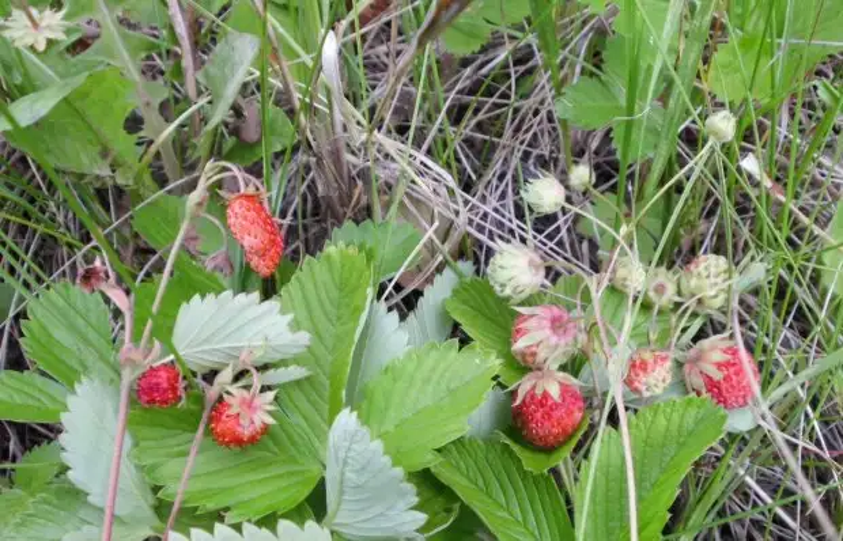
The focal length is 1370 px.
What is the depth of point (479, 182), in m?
0.34
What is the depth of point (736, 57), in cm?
30.4
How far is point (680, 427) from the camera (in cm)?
26.2
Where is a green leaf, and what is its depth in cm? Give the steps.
Position in the image: (329, 330)
Opposite edges: (318, 453), (337, 249)
Apparent size = √((337 - 318)² + (453 - 249)²) = 205 px
Real size ≈ 4.0 cm
Distance from the camera = focal length × real size / apparent size = 1370 × 4.0 / 205 = 26.7 cm
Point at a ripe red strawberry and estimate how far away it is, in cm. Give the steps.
Position in the image: (256, 233)
Opposite edges: (239, 193), (273, 272)
Apparent size = √((273 - 239)² + (272 - 193)²) = 86 px
Real size ≈ 1.7 cm
Distance from the camera = focal length × real size / apparent size = 1370 × 1.7 / 86 = 27.1 cm
